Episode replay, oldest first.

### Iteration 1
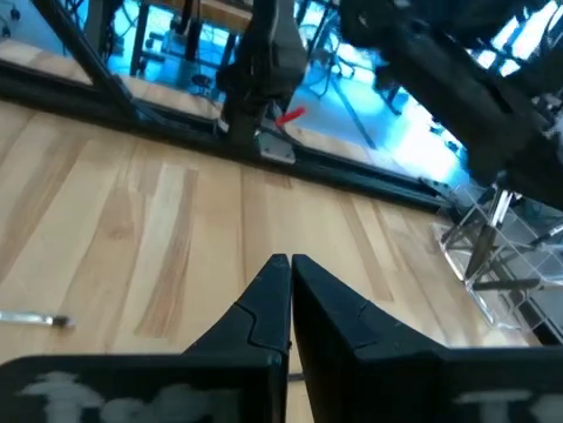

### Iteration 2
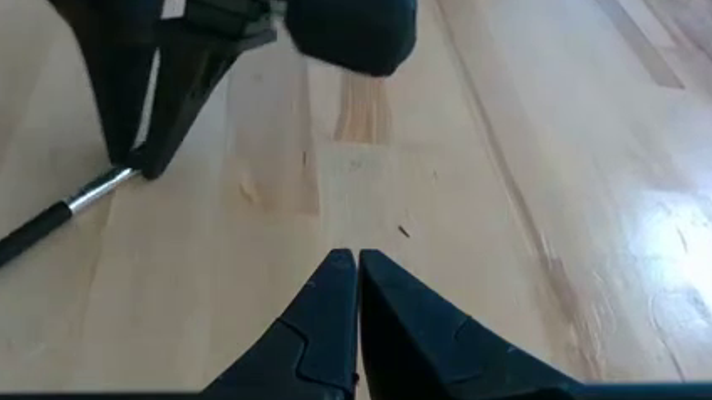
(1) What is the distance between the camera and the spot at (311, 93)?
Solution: About 0.288 metres
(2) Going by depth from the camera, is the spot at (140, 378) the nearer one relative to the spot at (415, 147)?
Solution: Yes
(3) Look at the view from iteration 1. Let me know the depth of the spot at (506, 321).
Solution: About 0.448 metres
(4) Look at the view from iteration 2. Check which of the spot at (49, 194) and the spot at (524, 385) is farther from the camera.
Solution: The spot at (49, 194)
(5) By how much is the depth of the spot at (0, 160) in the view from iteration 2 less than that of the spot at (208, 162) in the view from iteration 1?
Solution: 0.271 metres
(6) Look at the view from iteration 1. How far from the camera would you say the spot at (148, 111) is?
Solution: About 0.476 metres
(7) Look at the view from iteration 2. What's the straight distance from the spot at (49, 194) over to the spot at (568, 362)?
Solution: About 0.216 metres
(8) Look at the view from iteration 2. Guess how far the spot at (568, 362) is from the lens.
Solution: About 0.221 metres
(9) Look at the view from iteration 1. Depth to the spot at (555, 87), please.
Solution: About 0.305 metres
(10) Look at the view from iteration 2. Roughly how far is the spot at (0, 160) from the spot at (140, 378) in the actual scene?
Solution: About 0.114 metres
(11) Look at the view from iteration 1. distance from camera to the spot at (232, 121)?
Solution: About 0.484 metres
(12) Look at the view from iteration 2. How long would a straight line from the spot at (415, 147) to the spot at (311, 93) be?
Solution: About 0.062 metres
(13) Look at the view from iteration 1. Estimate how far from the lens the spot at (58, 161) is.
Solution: About 0.381 metres
